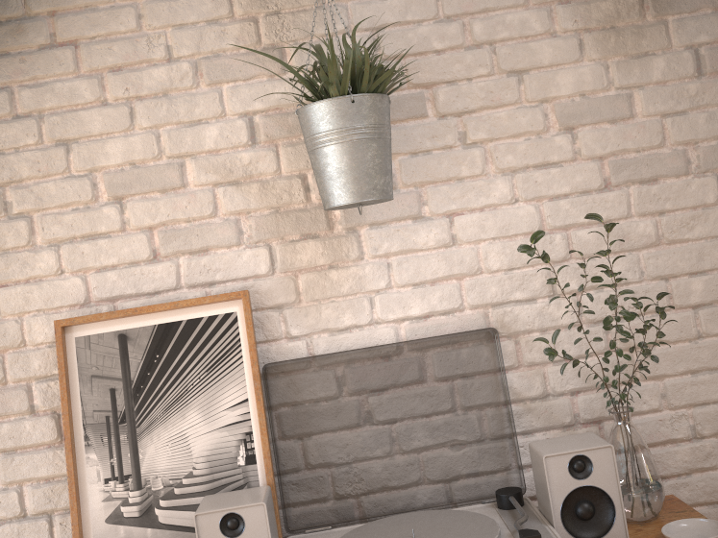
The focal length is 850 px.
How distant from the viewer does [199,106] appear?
1.85 metres

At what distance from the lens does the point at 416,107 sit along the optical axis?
1859 millimetres

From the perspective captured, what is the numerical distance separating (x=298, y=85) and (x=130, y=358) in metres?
0.69

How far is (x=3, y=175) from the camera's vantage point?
72.2 inches

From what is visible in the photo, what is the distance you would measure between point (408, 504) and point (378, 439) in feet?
0.49

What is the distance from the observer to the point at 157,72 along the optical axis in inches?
72.5

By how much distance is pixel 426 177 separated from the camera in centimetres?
186

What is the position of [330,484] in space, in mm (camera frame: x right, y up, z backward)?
(-61, -457, -1827)

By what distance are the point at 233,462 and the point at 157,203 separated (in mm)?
574

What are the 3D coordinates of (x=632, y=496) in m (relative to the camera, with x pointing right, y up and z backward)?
(0.53, -0.44, -1.69)

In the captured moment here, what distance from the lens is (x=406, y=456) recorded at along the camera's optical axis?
1.83 m

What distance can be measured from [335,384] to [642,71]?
3.17 ft

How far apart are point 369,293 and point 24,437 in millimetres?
802

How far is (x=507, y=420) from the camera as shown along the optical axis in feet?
6.05

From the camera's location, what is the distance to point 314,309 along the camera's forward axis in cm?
186

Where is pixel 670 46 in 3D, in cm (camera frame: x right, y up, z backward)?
(69, 49, -188)

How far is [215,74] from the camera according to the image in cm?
185

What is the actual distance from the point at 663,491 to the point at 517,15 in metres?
1.04
